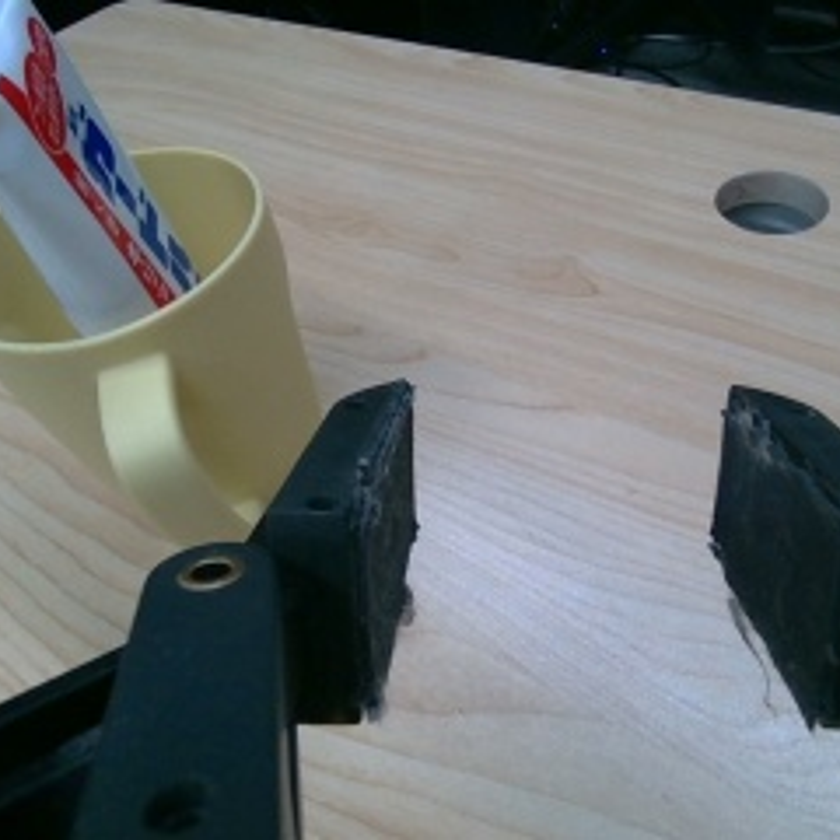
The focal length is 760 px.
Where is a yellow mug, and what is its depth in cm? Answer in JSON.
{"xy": [176, 397], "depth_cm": 17.7}
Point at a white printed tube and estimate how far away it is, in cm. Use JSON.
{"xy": [68, 190], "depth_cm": 15.5}
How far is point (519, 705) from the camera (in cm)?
20.9
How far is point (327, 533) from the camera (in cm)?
7.3
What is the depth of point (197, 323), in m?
0.18
